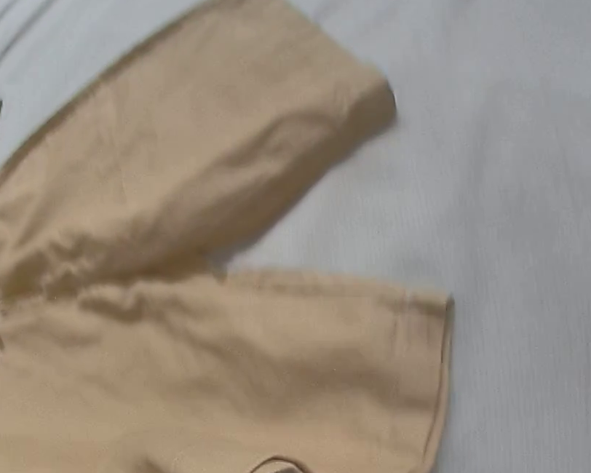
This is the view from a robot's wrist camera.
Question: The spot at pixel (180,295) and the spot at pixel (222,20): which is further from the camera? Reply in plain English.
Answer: That's the spot at pixel (222,20).

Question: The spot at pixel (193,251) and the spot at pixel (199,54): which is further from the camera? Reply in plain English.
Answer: That's the spot at pixel (199,54).

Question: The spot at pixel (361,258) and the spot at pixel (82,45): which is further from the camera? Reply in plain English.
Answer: That's the spot at pixel (82,45).

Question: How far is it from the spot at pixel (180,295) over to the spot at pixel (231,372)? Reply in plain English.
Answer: Around 6.4 cm, point to point.

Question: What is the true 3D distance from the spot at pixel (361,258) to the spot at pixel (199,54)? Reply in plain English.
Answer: I'd say 24.2 cm.

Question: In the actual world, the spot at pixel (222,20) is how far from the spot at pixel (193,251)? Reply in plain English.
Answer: Around 22.6 cm, point to point.

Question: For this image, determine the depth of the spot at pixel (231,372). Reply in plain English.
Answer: Somewhere near 19.5 cm.

